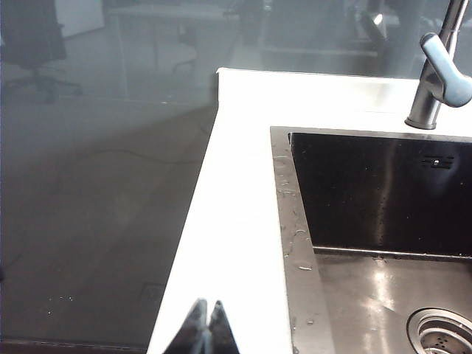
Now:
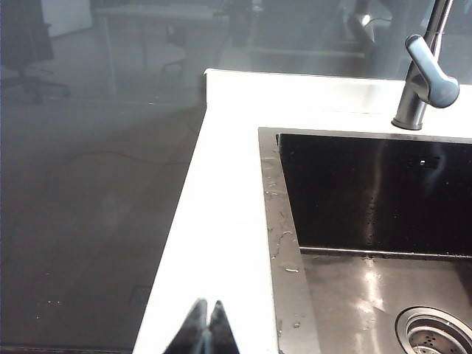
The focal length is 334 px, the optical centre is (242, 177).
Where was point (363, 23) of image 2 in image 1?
[376, 22]
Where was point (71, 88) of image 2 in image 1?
[84, 87]
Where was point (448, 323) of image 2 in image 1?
[460, 325]
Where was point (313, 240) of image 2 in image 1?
[325, 240]
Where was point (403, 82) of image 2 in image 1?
[416, 81]
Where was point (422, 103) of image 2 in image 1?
[437, 102]
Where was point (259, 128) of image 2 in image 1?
[271, 127]
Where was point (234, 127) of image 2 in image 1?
[245, 126]
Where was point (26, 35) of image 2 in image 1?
[41, 34]
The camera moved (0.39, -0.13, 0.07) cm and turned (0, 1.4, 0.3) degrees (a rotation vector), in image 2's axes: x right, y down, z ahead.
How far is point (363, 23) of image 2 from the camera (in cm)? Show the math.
Match in image 1: (376, 22)
Lens distortion: small
With the camera's turn undone = (376, 22) rotated by (0, -1.4, -0.3) degrees = (366, 23)
Shift in x = 366 - 363 = 3 px, too small to triangulate
Depth ~ 55.4 cm
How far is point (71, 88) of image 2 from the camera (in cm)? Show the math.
Match in image 1: (84, 87)
Lens distortion: small
With the camera's turn undone = (84, 87) rotated by (0, -1.4, -0.3) degrees = (73, 87)
Shift in x = 73 - 71 = 2 px, too small to triangulate
Depth ~ 59.1 cm
